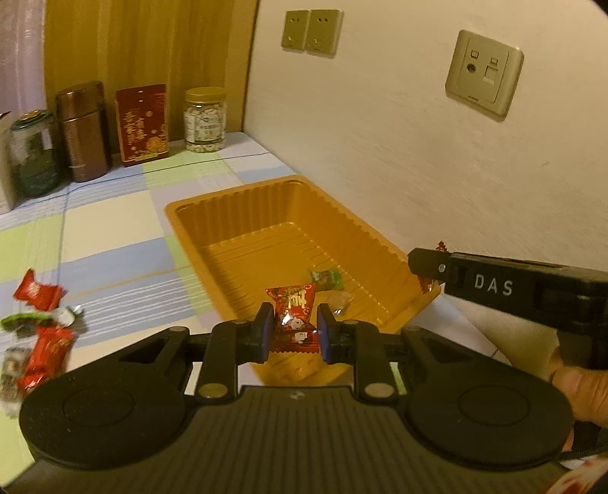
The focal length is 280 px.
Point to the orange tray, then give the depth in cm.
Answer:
(243, 201), 38.0 cm

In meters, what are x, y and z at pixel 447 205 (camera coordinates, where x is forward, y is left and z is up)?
(0.326, -0.194, 0.045)

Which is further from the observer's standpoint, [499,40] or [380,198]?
[380,198]

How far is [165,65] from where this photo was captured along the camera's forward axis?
19.75 inches

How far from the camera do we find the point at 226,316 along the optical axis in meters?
0.221

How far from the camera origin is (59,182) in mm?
436

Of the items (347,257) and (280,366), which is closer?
(280,366)

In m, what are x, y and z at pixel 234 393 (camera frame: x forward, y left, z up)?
(0.061, 0.015, -0.037)

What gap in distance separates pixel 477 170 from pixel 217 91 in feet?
1.762

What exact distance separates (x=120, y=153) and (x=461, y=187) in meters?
0.655

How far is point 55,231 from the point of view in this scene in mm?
343

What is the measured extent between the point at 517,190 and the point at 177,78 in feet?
2.225

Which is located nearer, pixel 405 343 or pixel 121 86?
pixel 405 343

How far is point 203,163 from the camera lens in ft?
1.838

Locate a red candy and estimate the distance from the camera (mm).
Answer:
(293, 312), 150 mm

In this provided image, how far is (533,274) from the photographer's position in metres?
0.076

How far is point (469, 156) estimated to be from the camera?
28.1cm

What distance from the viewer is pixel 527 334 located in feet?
0.835

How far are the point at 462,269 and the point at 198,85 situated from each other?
680mm
